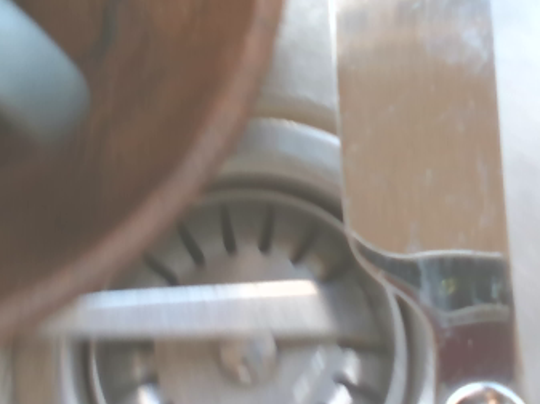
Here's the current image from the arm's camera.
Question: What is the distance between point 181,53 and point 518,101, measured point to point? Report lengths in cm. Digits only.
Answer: 8.4

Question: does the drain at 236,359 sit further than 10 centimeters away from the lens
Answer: Yep.

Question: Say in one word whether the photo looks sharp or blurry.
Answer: Blurry

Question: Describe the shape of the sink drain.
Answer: Round

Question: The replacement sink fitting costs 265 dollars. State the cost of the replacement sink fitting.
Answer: 265 dollars

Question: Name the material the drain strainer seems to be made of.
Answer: Shiny metal

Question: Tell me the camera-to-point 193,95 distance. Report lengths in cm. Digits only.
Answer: 20.9

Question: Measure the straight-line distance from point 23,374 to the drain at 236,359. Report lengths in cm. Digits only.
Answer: 5.0

